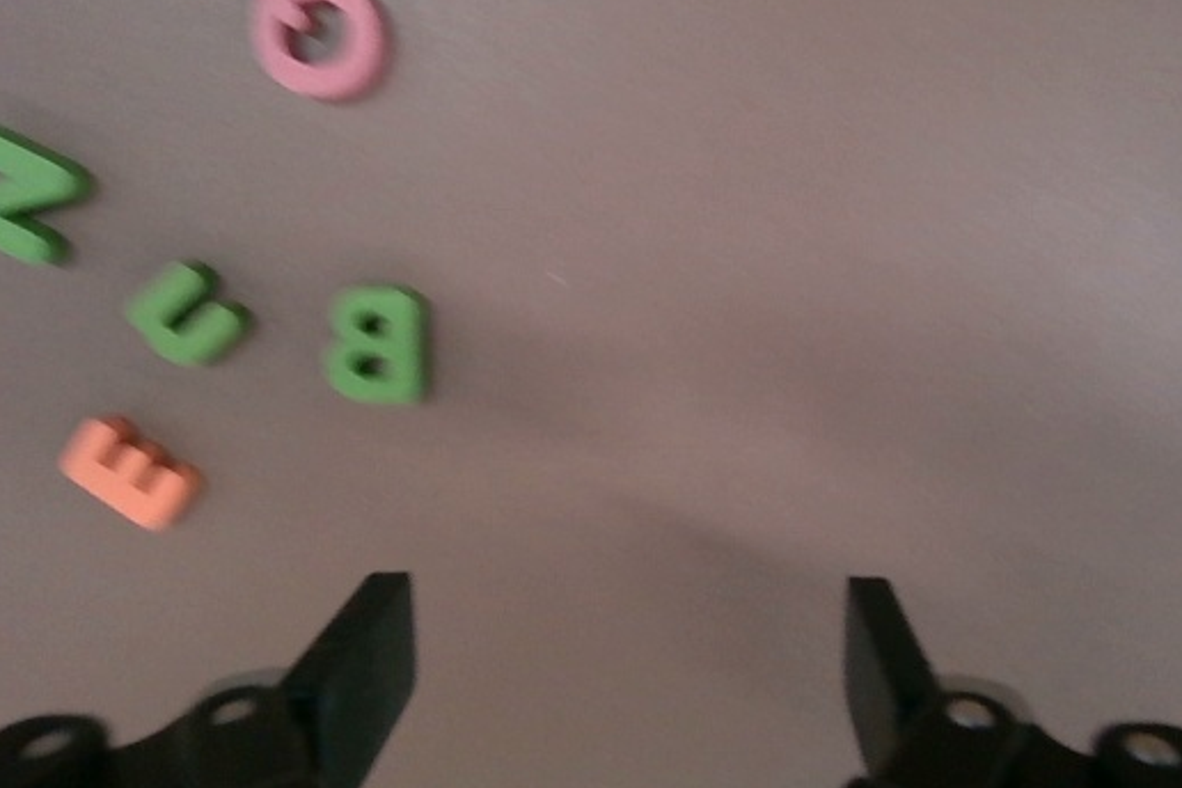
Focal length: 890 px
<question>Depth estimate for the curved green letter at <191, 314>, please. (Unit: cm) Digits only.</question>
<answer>25.0</answer>
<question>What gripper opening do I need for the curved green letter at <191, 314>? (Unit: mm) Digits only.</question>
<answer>28</answer>
